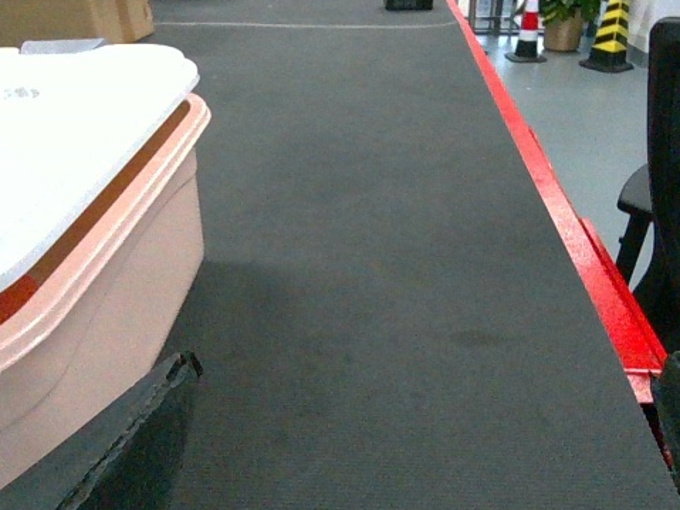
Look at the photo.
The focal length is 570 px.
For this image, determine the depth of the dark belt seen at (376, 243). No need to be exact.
55 centimeters.
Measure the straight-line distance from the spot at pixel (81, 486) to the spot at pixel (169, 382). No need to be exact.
2 centimeters.
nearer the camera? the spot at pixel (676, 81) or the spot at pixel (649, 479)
The spot at pixel (649, 479).
